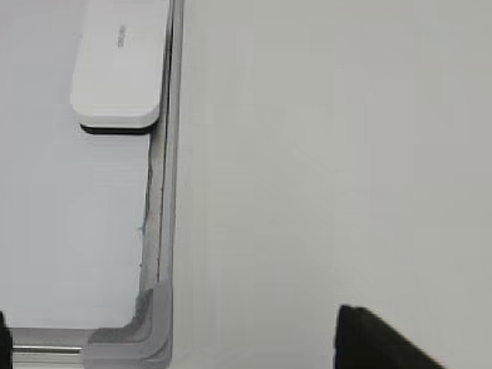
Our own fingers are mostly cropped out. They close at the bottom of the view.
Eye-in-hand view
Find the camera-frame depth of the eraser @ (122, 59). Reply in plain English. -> Its depth is about 44.8cm.
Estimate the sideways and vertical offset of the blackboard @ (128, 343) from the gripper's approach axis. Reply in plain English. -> Move 2.0cm left and 12.4cm down.
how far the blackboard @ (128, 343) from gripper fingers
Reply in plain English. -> The fingertips are 21.7cm from the blackboard @ (128, 343).
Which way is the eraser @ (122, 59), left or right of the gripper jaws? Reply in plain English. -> That's left.
